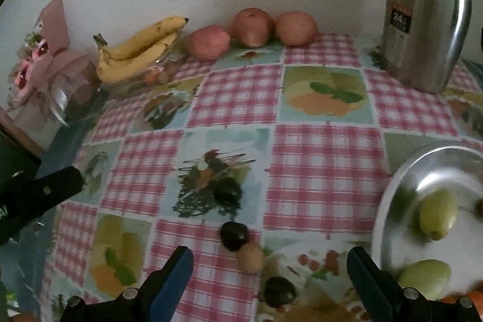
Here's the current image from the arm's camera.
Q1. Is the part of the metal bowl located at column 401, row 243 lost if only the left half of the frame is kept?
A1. yes

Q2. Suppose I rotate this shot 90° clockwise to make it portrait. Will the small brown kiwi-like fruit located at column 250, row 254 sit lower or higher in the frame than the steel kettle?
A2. higher

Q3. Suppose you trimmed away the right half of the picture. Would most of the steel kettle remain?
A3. no

